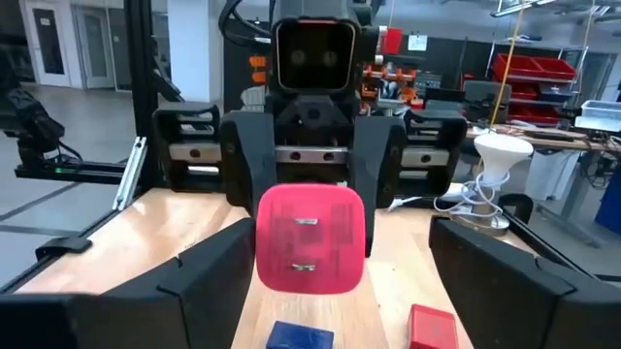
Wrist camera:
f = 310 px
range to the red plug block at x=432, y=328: 0.315 m.
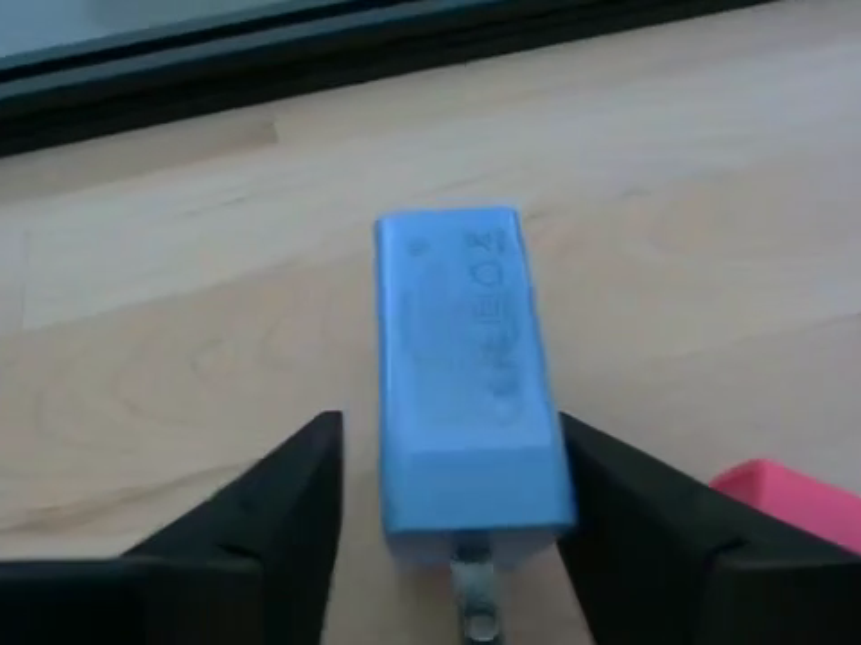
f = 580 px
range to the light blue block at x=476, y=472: 0.080 m.
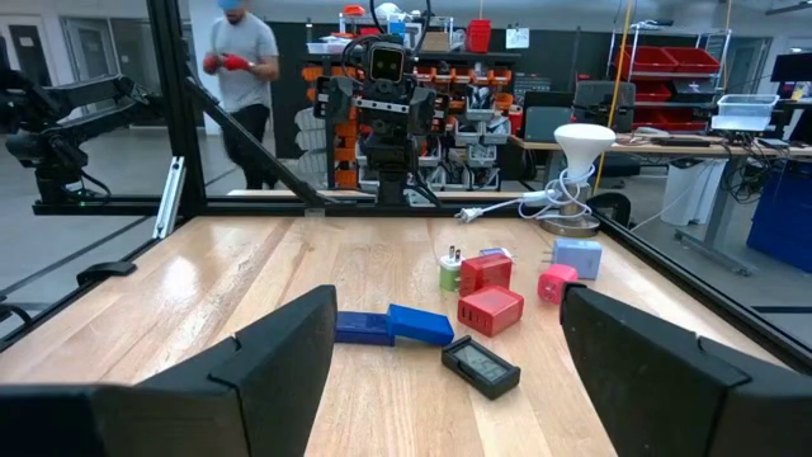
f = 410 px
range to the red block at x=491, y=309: 0.409 m.
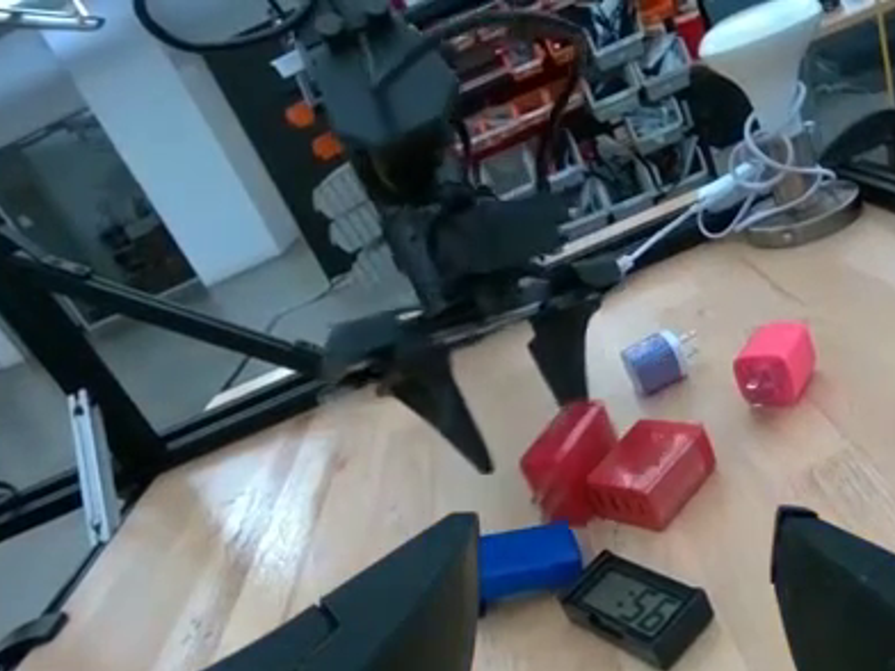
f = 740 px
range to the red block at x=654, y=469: 0.371 m.
